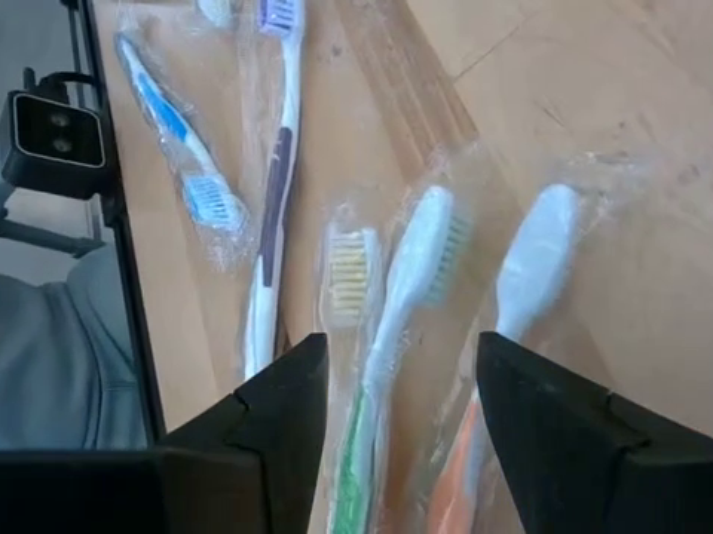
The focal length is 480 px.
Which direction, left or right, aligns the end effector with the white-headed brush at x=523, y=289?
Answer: Right
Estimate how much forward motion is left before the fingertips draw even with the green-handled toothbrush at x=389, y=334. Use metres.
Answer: 0.014 metres
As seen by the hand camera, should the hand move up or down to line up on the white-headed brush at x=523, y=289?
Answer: Up
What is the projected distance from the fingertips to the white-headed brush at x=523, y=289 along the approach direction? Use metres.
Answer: 0.006 metres
